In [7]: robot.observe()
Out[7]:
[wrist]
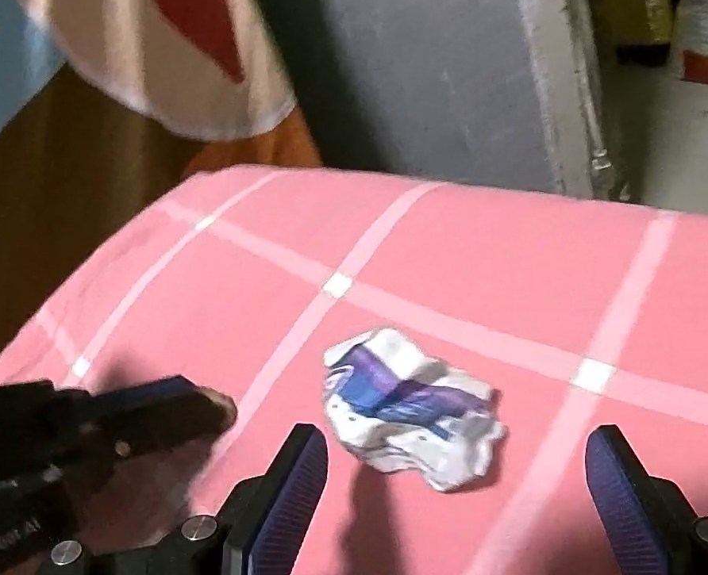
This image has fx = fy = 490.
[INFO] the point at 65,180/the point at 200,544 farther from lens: The point at 65,180
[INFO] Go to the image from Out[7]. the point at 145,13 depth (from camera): 32 cm
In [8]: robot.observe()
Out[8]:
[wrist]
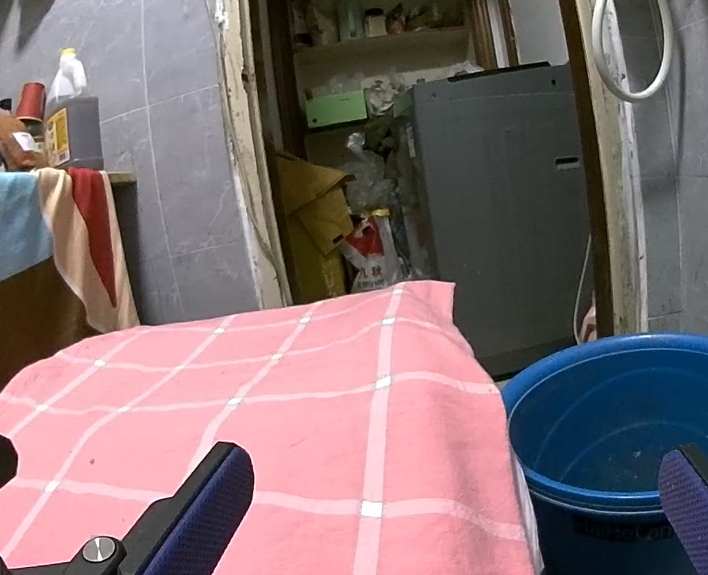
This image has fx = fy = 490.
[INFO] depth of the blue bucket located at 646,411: 46 cm
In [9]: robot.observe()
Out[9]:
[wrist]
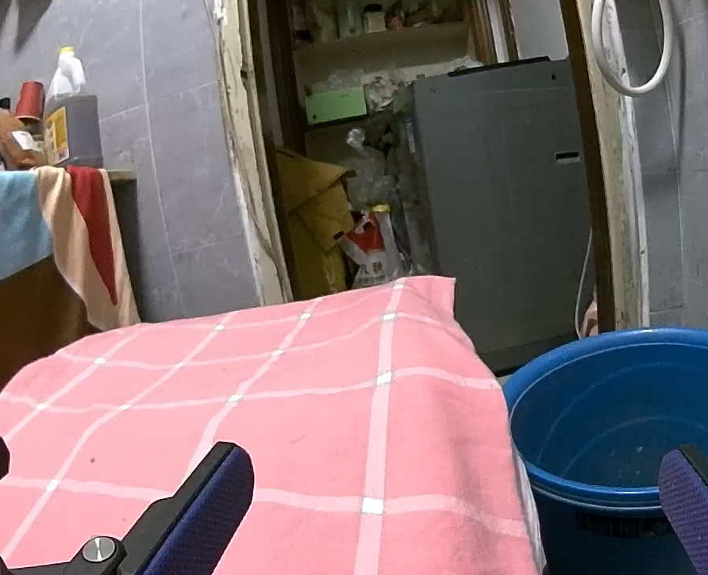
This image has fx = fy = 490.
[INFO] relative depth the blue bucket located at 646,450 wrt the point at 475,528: 27 cm
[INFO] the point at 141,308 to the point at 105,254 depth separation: 20 cm
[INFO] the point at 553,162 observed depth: 120 cm
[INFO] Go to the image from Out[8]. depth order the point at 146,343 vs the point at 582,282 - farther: The point at 582,282
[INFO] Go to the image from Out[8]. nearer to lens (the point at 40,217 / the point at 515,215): The point at 40,217
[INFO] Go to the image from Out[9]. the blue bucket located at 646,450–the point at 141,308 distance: 90 cm
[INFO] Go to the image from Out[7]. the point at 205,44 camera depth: 38 cm
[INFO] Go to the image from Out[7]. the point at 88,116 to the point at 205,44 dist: 12 cm
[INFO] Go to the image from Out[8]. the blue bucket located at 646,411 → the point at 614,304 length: 53 cm
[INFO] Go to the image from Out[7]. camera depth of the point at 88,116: 32 cm
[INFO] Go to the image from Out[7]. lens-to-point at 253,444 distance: 16 cm
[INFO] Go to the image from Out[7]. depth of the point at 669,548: 6 cm
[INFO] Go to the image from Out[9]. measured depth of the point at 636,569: 28 cm
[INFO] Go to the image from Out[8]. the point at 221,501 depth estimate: 10 cm
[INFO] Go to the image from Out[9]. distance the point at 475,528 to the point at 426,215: 116 cm
